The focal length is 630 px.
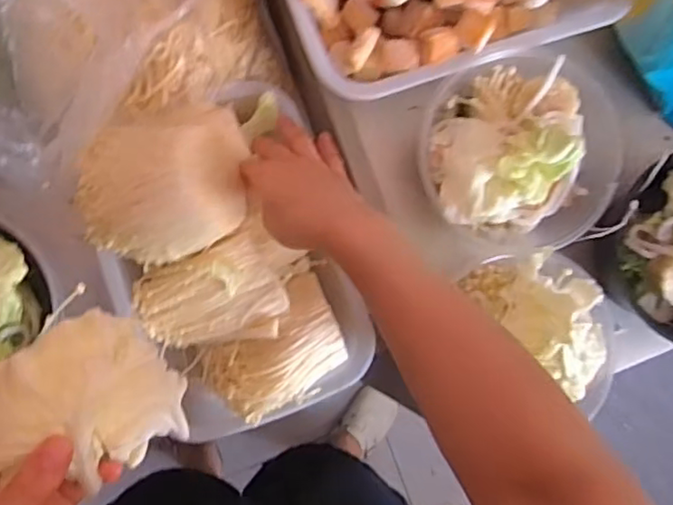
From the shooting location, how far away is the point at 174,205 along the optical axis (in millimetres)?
479

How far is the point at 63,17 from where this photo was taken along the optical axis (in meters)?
0.47

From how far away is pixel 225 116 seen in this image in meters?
0.56

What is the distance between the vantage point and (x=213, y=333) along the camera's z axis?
54.7 cm

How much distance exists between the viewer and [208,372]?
57.2 cm

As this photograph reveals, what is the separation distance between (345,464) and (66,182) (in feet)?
1.49

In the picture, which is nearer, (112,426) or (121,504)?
(112,426)

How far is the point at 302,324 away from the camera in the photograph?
555mm

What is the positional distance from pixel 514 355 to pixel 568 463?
0.207 feet

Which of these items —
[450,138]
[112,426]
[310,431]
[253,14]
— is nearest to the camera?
[112,426]

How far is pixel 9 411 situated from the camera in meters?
0.31

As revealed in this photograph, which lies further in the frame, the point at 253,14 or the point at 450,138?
the point at 253,14

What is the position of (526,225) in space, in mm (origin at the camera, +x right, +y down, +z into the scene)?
(159, -22, 541)

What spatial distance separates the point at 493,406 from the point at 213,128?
33.0 cm

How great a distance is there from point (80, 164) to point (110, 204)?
50mm

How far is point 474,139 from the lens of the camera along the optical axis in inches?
20.34

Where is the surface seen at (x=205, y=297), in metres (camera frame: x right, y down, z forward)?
(-0.114, 0.039, 0.533)

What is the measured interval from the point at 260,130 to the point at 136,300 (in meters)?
0.19

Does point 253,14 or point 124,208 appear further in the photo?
point 253,14

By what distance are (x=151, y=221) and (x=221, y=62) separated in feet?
0.54

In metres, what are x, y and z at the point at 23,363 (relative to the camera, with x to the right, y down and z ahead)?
(-0.162, 0.057, 0.312)

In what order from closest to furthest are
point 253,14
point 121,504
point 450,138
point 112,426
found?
point 112,426
point 450,138
point 253,14
point 121,504

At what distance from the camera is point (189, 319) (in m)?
0.54
